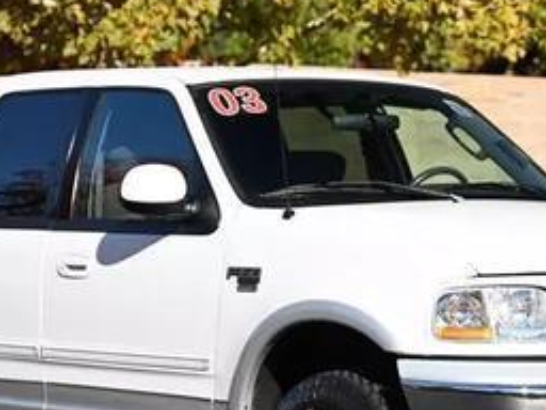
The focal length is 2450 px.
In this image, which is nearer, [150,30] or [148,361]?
[148,361]

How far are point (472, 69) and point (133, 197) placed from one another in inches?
766

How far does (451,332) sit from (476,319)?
0.11 metres

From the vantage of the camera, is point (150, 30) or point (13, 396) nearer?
point (13, 396)

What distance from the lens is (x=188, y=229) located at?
10.0 meters

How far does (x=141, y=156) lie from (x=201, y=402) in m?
1.17

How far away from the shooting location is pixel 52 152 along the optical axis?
1090cm

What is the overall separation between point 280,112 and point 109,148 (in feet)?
2.61

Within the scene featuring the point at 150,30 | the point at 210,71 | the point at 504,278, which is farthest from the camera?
the point at 150,30

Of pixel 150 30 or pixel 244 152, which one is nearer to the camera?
pixel 244 152

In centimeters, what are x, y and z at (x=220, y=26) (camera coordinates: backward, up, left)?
(-1952, 142, 42)

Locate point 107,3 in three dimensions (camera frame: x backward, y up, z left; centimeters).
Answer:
(-1782, 146, 120)

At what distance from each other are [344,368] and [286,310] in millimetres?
318

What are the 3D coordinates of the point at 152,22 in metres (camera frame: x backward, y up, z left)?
(-17.39, 1.29, 0.85)

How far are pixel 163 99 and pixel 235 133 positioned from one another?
0.44 m

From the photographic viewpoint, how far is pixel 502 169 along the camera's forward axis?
10.8 metres

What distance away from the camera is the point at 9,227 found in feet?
36.0

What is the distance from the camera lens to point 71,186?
10.7m

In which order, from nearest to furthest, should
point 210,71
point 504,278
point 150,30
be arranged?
point 504,278, point 210,71, point 150,30

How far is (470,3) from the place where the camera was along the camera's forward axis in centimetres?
1896

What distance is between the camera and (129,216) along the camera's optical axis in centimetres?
1043

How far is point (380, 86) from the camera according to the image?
10.9 m

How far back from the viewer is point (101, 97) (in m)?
10.8
